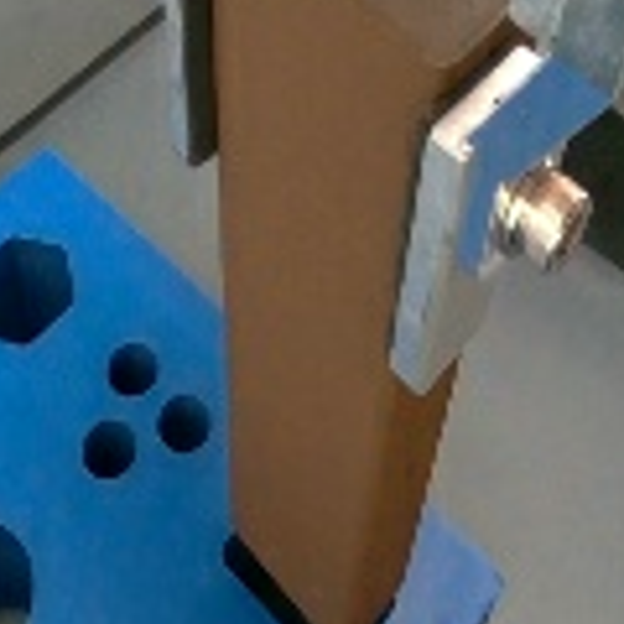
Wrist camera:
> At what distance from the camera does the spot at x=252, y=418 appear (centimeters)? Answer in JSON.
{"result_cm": 20.1}
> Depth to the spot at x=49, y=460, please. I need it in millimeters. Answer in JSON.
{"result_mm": 269}
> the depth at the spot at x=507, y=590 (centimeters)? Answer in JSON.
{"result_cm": 31.1}
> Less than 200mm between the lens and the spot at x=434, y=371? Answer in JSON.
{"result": true}
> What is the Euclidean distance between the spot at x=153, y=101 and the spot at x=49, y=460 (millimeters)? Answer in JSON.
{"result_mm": 212}
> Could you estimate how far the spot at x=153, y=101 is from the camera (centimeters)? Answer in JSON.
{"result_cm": 44.2}
